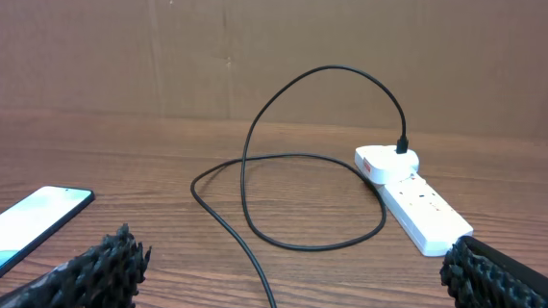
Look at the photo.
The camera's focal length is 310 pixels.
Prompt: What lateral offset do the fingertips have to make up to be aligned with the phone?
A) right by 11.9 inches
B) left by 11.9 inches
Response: B

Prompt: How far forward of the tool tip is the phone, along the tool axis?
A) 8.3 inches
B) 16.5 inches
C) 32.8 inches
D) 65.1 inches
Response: A

